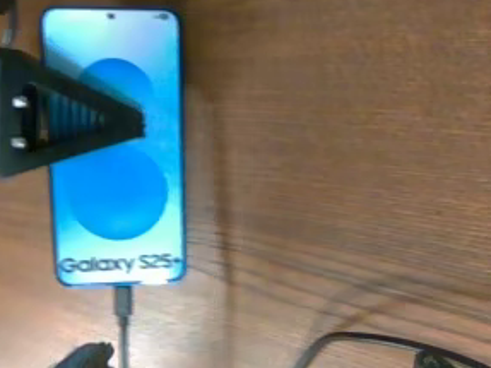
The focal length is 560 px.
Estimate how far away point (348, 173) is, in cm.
28.2
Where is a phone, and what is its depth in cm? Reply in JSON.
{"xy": [110, 45], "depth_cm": 30.2}
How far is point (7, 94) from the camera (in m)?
0.266
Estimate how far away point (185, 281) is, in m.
0.365
